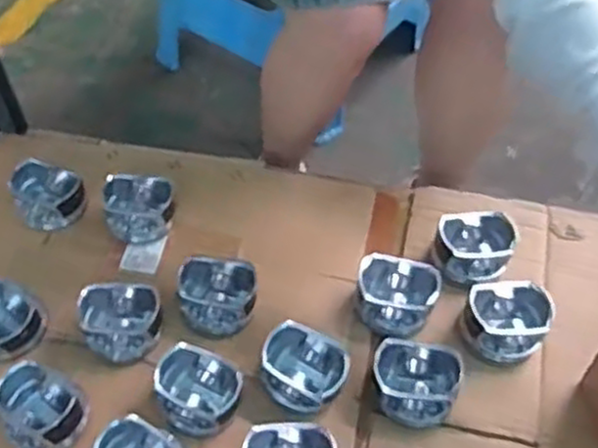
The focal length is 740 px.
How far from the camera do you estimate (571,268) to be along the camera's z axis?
0.774 metres

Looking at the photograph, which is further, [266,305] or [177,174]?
[177,174]

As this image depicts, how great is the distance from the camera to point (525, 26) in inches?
21.34

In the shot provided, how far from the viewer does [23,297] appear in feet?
2.321

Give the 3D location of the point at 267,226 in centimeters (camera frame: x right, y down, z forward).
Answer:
(-3.4, 0.3, 79.8)

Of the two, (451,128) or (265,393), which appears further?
(451,128)

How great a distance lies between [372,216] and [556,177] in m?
0.402

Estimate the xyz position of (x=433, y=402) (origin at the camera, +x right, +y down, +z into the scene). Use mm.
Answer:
(118, 157, 661)

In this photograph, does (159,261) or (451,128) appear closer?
(159,261)

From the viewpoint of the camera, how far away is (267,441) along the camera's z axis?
0.623 m

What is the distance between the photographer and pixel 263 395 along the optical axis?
27.03 inches

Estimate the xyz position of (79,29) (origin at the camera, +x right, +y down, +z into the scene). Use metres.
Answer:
(-0.407, -0.361, 1.363)

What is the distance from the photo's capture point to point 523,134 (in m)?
1.124

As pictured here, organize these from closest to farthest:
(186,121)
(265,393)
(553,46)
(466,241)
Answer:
(553,46), (265,393), (466,241), (186,121)

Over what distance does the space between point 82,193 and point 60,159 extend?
90mm

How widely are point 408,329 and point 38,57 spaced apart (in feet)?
2.905

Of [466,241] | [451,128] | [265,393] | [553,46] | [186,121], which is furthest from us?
[186,121]

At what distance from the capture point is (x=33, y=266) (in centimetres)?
79.3

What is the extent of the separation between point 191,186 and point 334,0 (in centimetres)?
26.6

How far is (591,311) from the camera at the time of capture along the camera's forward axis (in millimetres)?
740

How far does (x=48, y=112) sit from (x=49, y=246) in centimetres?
40.3

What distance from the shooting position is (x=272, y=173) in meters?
0.859

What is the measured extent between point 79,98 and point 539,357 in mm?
816
